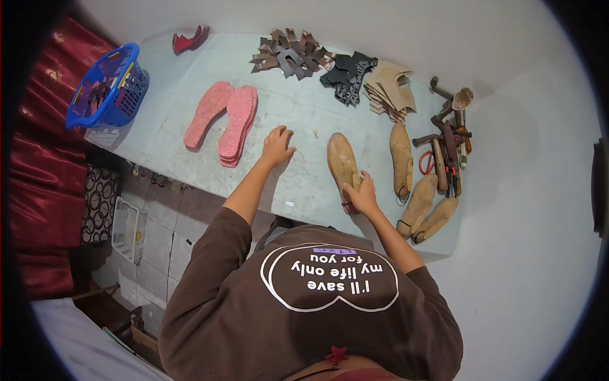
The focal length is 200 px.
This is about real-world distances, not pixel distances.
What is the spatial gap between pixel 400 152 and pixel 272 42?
620 millimetres

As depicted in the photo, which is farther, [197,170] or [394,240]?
[197,170]

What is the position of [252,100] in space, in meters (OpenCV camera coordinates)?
(-0.182, -0.280, 0.563)

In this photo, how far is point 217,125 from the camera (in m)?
0.577

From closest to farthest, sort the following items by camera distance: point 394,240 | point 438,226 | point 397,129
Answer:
1. point 394,240
2. point 438,226
3. point 397,129

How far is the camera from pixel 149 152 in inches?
21.35

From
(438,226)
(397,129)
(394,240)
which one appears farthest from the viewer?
(397,129)

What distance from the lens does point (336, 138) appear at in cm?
57.0

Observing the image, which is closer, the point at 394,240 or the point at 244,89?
the point at 394,240

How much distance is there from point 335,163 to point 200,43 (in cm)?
81.9

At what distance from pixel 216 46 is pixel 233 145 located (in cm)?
54.2

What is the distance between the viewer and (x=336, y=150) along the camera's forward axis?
0.559 m

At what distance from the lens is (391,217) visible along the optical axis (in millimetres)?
579

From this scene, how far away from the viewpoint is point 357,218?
0.563 m

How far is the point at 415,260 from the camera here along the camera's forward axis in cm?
36.6

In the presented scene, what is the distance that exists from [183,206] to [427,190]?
149.3cm

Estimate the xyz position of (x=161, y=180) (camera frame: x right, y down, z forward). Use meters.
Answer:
(-0.992, -0.055, 1.040)

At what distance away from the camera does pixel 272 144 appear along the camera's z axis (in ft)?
1.742

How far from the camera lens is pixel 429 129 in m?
0.629

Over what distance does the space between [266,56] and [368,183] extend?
1.986 feet

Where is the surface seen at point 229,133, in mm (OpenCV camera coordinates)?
(-240, -164, 537)

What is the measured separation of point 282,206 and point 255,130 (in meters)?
0.252

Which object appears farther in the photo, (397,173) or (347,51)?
(347,51)
